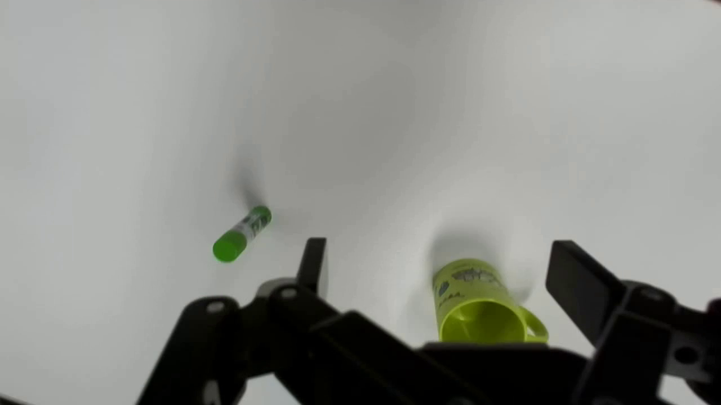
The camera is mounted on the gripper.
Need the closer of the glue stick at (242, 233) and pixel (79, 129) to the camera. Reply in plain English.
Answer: The glue stick at (242, 233) sits closer.
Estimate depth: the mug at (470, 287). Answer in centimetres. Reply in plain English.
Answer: 41.5 centimeters, roughly.
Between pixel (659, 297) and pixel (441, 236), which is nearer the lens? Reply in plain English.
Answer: Pixel (659, 297), it seems.
